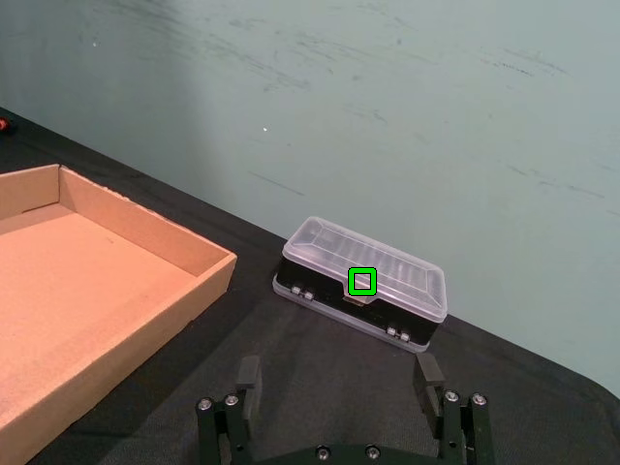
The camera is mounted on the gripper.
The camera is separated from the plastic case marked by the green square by 33.8 centimeters.
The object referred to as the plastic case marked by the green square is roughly 15.4 centimeters long.
